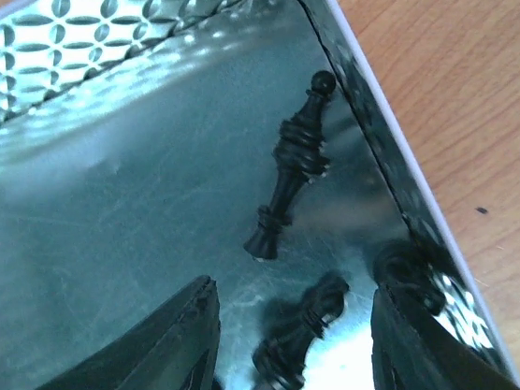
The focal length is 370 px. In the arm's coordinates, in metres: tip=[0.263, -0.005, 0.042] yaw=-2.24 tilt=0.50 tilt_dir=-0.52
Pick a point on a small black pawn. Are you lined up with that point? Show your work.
Small black pawn: pixel (297, 151)
Where the gripper would land: (307, 266)
Offset right in the image ≈ -0.001 m
Offset up in the image ≈ 0.039 m
Image right, in the arm's axes = (cos(yaw), sin(yaw)) = (cos(-2.24), sin(-2.24)) = (-0.620, -0.784)
Image up, in the arm's axes = (-sin(yaw), cos(yaw)) = (0.784, -0.620)
Move = offset right * image right + offset up * image up = -0.001 * (-0.620, -0.784) + 0.039 * (0.784, -0.620) = (0.031, -0.023) m
Target = tip + move = (0.263, -0.005) + (0.031, -0.023) = (0.294, -0.028) m
Length of the move = sqrt(0.031^2 + (-0.023)^2) = 0.039 m
Lined up (within 0.02 m)? 0.039 >= 0.02, so no
